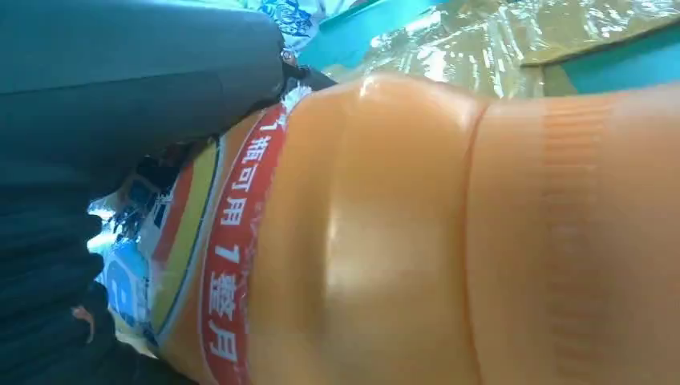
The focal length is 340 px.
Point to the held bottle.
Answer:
(418, 241)

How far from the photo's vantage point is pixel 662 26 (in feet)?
0.604

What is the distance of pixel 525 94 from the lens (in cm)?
19.2
